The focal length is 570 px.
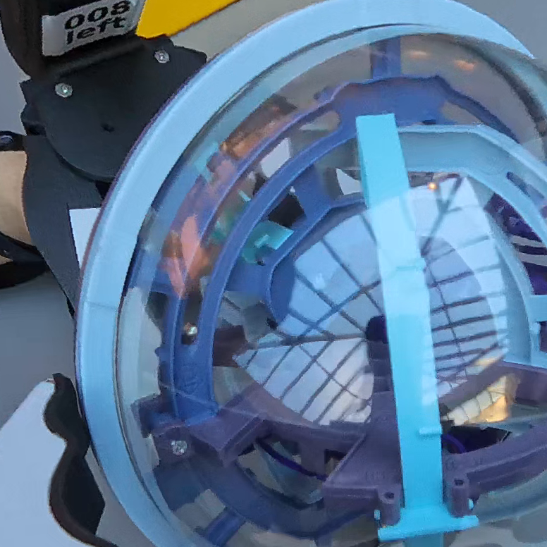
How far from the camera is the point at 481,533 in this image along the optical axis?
109 millimetres

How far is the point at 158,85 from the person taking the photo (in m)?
0.26

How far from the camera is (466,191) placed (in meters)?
0.11

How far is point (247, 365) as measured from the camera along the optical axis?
0.389ft

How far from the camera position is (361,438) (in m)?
0.10

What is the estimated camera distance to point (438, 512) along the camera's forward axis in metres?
0.10

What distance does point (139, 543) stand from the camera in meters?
0.26
